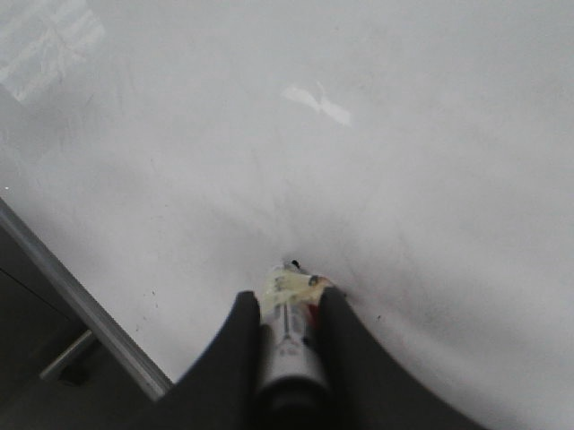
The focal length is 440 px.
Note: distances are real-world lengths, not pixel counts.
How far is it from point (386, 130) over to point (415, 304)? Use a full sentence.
The distance separating point (386, 130) and point (415, 304) is roughly 6.9 cm.
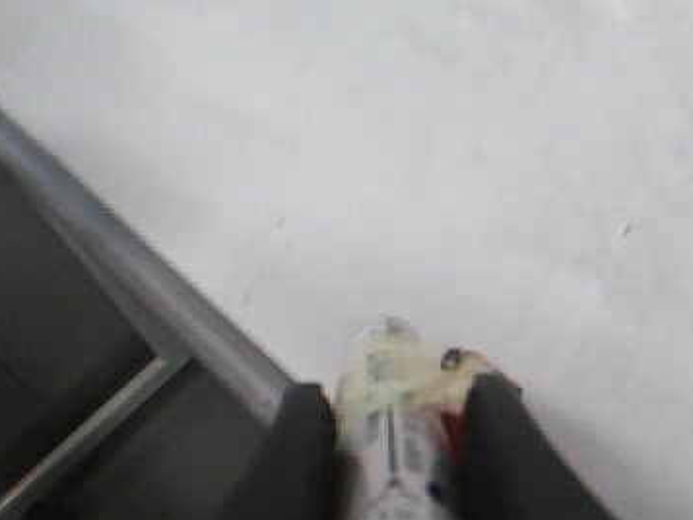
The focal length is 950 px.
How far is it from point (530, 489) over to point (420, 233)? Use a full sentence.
The distance separating point (530, 489) and point (420, 233) is roughly 17.8 cm.
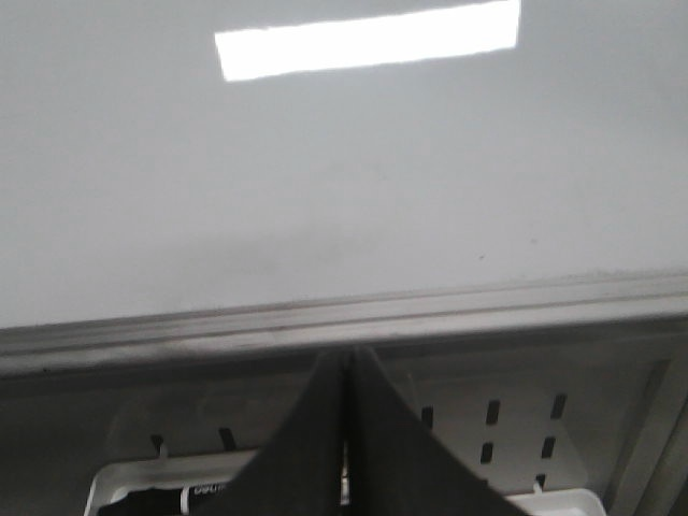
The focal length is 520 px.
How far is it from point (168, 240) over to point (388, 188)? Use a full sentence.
The distance separating point (168, 240) and point (388, 188) is roughly 9.6 cm.
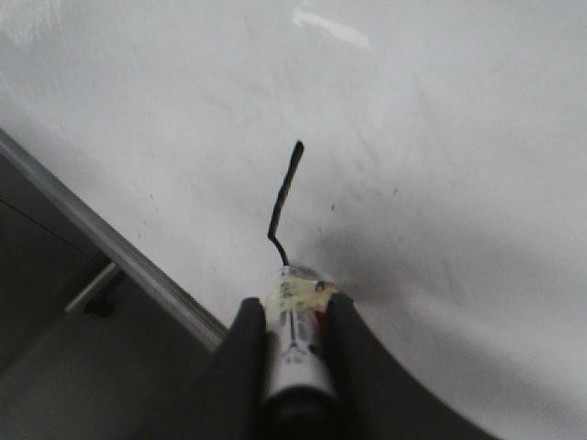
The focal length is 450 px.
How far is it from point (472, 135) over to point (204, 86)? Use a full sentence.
The distance separating point (472, 135) and point (204, 86) is roughly 12.1 cm.
